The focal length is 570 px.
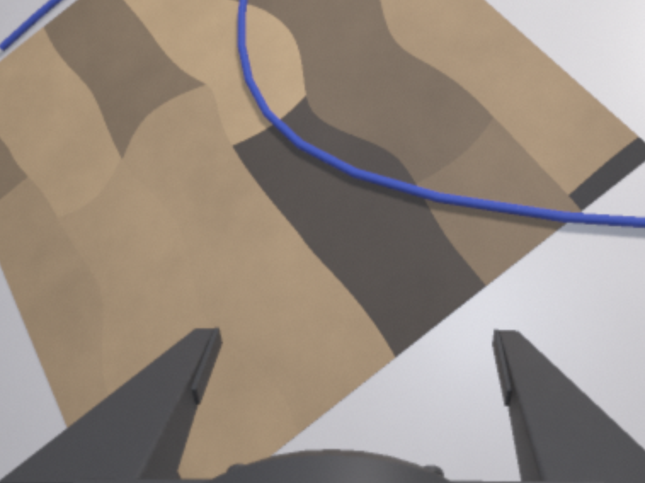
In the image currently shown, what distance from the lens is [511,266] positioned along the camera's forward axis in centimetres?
23.8

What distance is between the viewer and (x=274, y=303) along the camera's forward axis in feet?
0.90

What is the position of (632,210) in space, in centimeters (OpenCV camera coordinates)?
(13.0, -1.3, 22.7)

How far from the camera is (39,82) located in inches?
14.86

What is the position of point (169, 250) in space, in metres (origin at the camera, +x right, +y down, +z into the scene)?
(-0.077, 0.005, 0.304)

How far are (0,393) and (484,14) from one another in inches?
12.30

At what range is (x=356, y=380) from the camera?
24.8 cm

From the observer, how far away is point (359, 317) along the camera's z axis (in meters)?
0.26

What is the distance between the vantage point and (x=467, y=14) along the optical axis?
0.28 m

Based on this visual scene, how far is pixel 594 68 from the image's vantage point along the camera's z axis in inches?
9.93

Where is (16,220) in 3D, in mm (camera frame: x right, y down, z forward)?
(-171, -12, 347)

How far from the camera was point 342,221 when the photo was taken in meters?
0.27

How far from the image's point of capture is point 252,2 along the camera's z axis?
0.34 meters
